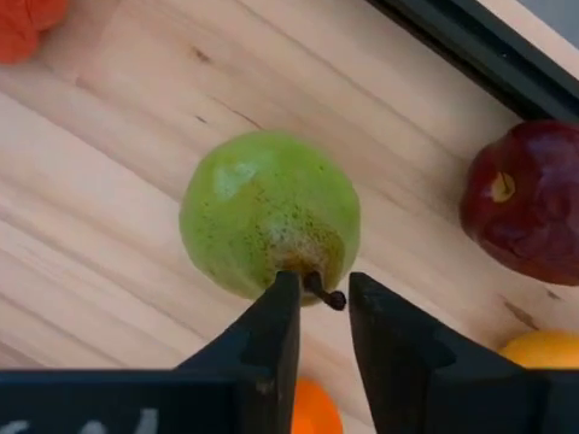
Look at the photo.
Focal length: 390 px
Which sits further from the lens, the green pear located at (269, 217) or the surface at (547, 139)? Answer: the surface at (547, 139)
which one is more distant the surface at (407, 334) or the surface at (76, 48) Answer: the surface at (76, 48)
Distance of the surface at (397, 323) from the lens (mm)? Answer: 73 mm
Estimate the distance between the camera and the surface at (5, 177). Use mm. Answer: 198 mm
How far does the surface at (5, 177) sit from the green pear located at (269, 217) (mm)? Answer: 153 mm
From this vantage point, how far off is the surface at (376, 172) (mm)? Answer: 203 mm
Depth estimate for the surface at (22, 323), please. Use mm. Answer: 210 mm
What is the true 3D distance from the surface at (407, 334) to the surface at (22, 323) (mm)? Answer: 220 mm
